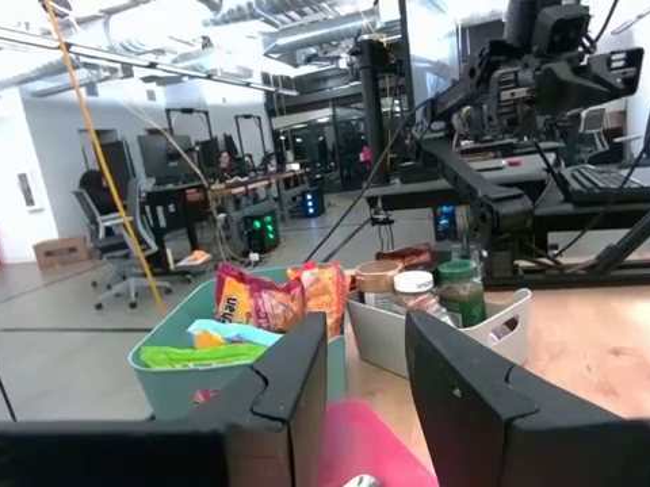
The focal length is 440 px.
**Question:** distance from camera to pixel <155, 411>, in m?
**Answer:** 0.354 m.

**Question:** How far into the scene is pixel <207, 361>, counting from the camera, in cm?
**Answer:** 34.4 cm.

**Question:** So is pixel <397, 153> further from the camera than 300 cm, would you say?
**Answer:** No.

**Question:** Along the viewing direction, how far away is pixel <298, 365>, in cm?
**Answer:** 7.5 cm.

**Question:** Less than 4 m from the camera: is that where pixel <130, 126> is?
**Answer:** No.

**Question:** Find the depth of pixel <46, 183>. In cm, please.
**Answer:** 577.1 cm.

